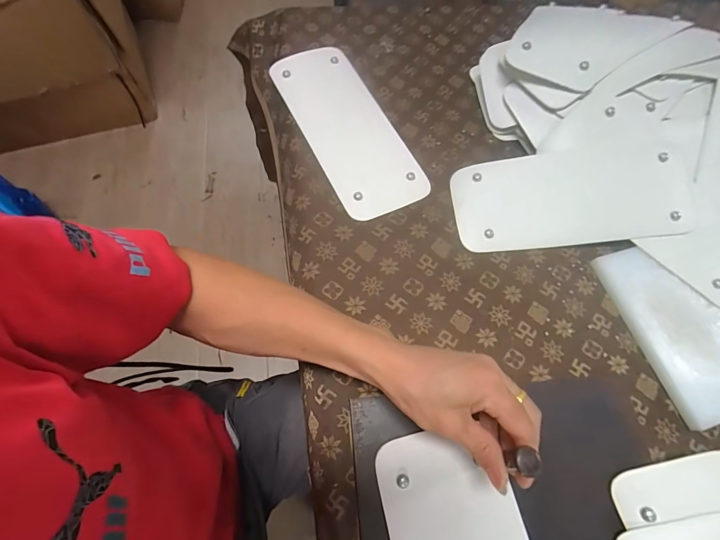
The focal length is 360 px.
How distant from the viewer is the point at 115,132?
1.312m

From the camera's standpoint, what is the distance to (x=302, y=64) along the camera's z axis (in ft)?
1.775

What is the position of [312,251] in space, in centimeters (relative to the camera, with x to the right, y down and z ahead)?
(-5.7, -2.2, 43.0)

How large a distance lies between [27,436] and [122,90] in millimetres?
1367

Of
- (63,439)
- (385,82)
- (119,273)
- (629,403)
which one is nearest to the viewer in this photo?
(63,439)

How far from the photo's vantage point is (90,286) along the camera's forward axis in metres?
0.223

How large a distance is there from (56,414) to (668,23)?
0.787 metres

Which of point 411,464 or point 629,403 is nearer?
point 411,464

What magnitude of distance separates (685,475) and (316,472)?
1.116 feet

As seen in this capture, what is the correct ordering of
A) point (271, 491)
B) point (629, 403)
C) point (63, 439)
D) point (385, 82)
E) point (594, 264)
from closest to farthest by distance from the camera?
point (63, 439)
point (629, 403)
point (594, 264)
point (271, 491)
point (385, 82)

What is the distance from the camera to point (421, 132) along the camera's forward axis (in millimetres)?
514

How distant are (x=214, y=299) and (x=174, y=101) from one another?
4.664ft

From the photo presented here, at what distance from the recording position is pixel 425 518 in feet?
1.035

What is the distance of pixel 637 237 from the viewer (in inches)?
17.49

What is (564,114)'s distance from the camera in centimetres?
47.0

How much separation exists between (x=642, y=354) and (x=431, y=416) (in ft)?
0.938

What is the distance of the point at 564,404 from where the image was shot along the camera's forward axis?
38.3 centimetres

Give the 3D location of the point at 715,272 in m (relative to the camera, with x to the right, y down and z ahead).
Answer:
(0.423, 0.003, 0.429)

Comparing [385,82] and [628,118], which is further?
[385,82]

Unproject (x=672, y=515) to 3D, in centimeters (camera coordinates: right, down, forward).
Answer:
(27.7, 21.8, 32.0)

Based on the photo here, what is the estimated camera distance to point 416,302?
0.415 meters

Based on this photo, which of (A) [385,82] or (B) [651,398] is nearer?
(B) [651,398]

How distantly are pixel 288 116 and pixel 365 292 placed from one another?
27.8 centimetres
